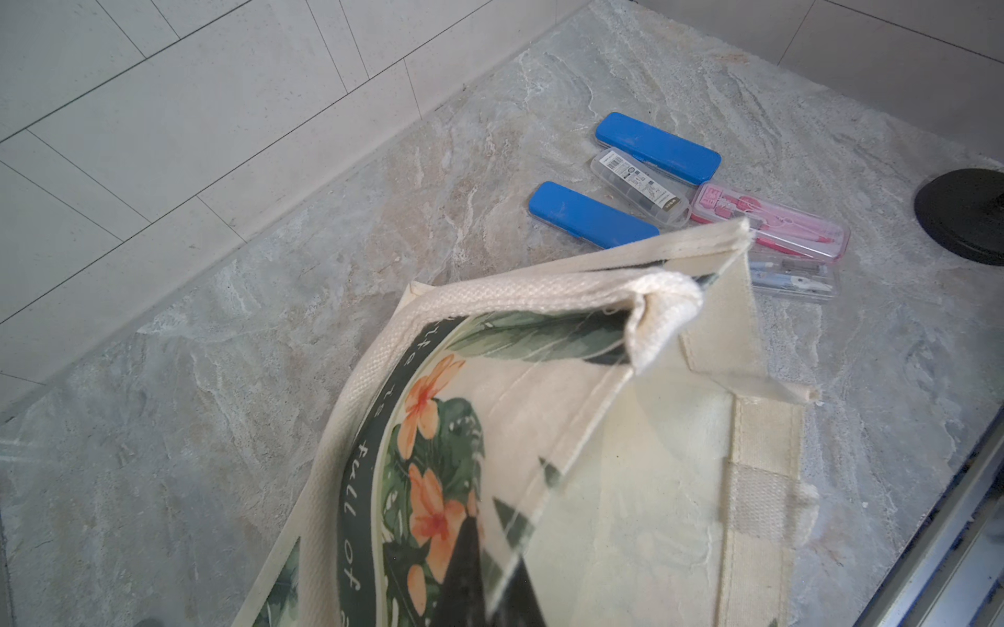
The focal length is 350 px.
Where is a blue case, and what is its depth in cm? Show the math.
Pixel: (685, 160)
Endpoints: (598, 125), (714, 172)
Span in pixels = sqrt((714 - 598)^2 + (172 - 125)^2) = 125 px
Actual span: about 16.1 cm
Depth = focal length * actual span / span in pixels = 350 * 16.1 / 125 = 45.1 cm
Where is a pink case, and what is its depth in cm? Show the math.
Pixel: (793, 231)
Endpoints: (762, 244), (776, 204)
Span in pixels = sqrt((776 - 762)^2 + (244 - 204)^2) = 42 px
Actual span: about 5.1 cm
Depth = focal length * actual span / span in pixels = 350 * 5.1 / 42 = 42.5 cm
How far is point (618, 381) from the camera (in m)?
0.07
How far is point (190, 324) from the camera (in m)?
0.45
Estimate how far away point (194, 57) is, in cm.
36.6
